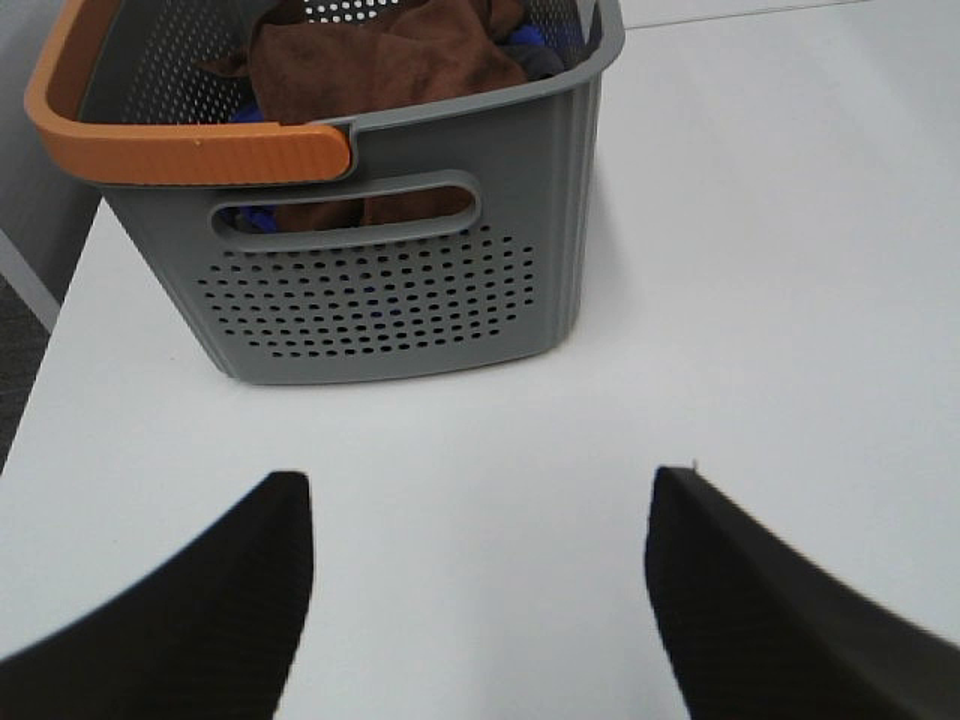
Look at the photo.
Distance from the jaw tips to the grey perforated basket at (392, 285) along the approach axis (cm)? 25.9 cm
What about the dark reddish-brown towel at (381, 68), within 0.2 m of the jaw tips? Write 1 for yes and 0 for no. 0
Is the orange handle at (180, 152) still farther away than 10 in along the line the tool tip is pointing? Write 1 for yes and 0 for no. 0
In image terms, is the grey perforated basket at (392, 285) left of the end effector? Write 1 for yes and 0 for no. 1
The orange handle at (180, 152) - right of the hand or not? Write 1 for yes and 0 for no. 0
